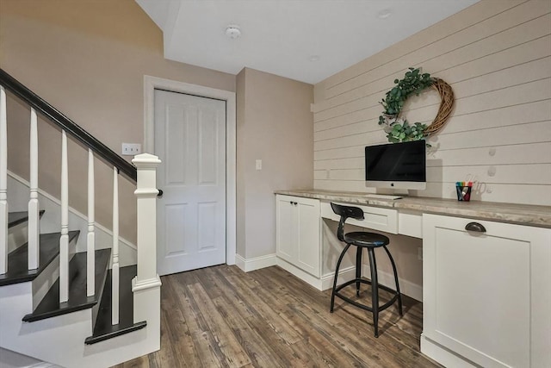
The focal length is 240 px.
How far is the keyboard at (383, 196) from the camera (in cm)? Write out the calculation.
Opposite edges: (364, 195), (402, 198)
Real size ~ 29.2 cm
Size in pixels = sqrt((402 - 364)**2 + (198 - 195)**2) = 38 px
Distance = focal length * real size / size in pixels = 240 * 29.2 / 38 = 184.4 cm
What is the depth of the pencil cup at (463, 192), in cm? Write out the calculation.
Opposite edges: (464, 185), (464, 201)
Real size ~ 11.5 cm
Size in pixels = 201 - 185 = 16 px
Distance = focal length * real size / size in pixels = 240 * 11.5 / 16 = 172.5 cm
